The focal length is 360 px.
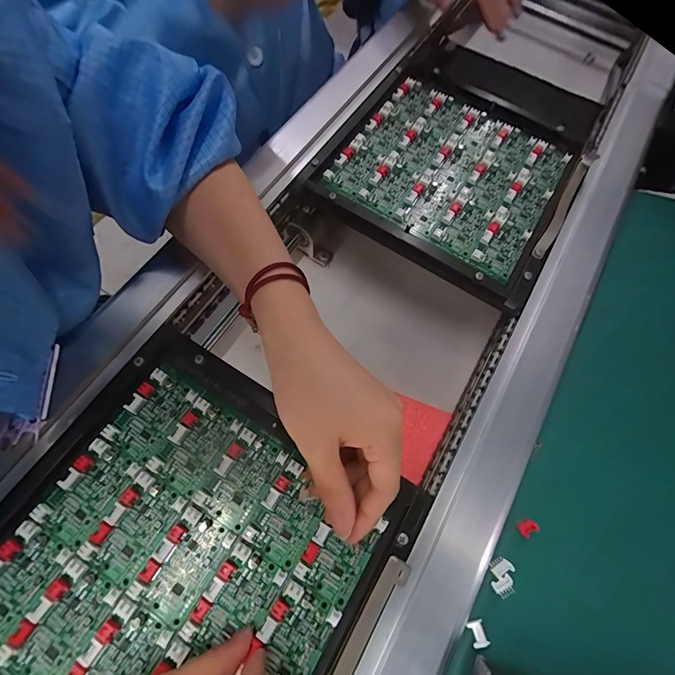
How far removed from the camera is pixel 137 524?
0.764ft

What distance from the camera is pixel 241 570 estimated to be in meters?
0.227

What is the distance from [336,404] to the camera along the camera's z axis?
0.617 feet

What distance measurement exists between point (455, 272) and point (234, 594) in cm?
27.7

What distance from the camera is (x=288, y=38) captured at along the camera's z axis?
43.4 centimetres

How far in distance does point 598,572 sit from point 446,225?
67.5 cm

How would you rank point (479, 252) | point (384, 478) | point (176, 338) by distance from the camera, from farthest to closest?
point (479, 252), point (176, 338), point (384, 478)

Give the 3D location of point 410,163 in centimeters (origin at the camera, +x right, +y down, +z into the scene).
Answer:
(6.8, -16.3, 34.1)

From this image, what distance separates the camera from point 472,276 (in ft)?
0.975

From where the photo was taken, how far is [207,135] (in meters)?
0.228

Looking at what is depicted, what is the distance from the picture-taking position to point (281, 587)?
0.737 ft

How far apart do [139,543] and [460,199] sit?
360 mm

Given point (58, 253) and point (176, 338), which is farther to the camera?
point (176, 338)

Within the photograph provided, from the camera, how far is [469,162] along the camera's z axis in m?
0.338

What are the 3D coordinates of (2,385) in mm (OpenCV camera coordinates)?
(-170, 24, 183)

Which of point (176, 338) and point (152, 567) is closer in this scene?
point (152, 567)

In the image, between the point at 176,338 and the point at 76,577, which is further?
the point at 176,338

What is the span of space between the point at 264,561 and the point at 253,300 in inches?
6.53

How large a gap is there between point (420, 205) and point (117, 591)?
36.1 cm

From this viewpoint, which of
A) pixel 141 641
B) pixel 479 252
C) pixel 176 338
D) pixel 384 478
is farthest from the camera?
pixel 479 252

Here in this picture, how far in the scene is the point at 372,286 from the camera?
0.414 meters

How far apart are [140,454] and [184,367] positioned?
0.066 m

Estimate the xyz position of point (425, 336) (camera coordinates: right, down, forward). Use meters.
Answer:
(0.098, -0.001, 0.400)
